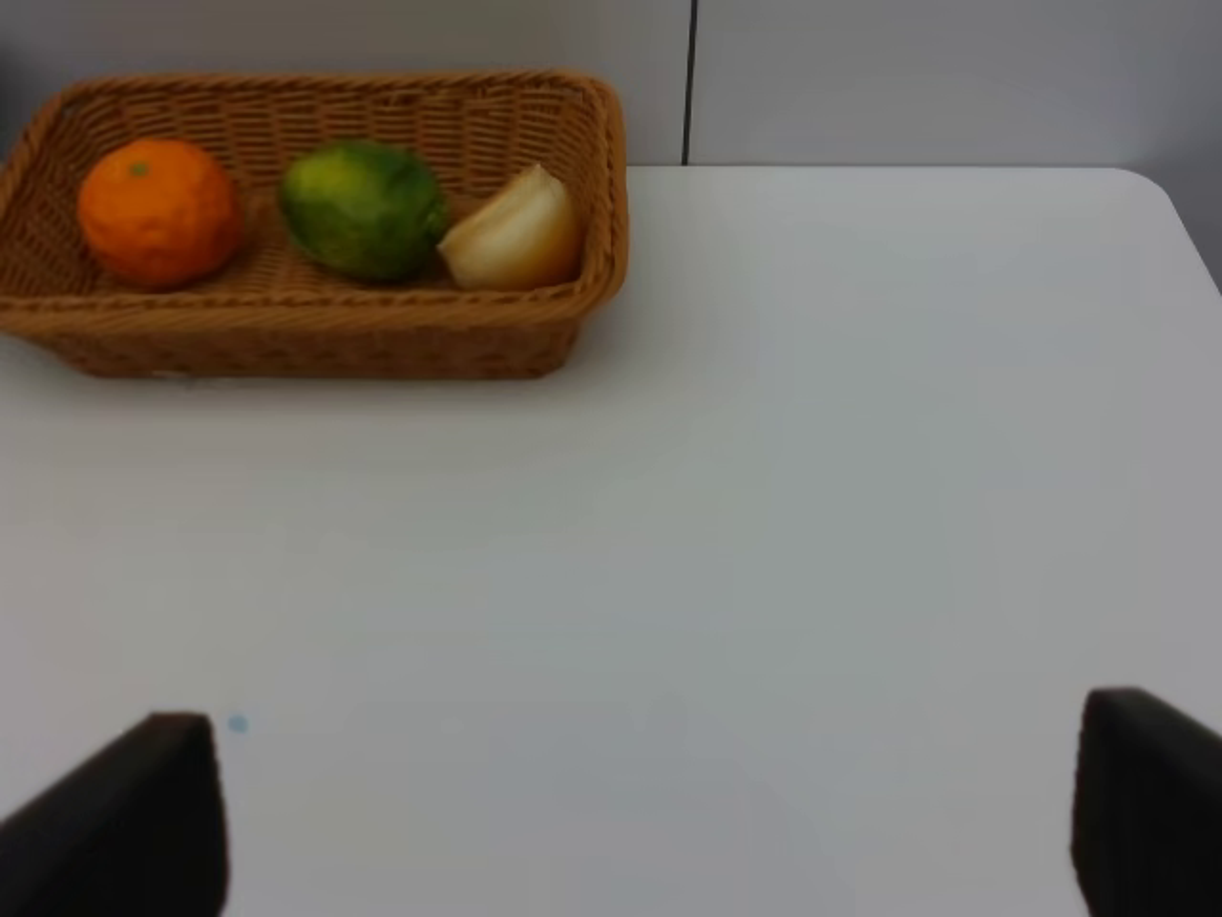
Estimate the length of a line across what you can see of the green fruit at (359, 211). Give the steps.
Physical size ≈ 7.8 cm
Endpoints: (281, 211), (445, 211)
Apparent size = 445 - 281 = 164 px
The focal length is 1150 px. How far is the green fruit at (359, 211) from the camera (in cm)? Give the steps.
Depth = focal length × physical size / apparent size = 1150 × 7.8 / 164 = 54.7 cm
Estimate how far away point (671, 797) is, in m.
0.397
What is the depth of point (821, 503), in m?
0.494
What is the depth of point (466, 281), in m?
0.534
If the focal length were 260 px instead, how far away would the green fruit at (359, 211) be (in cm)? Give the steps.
Depth = focal length × physical size / apparent size = 260 × 7.8 / 164 = 12.4 cm
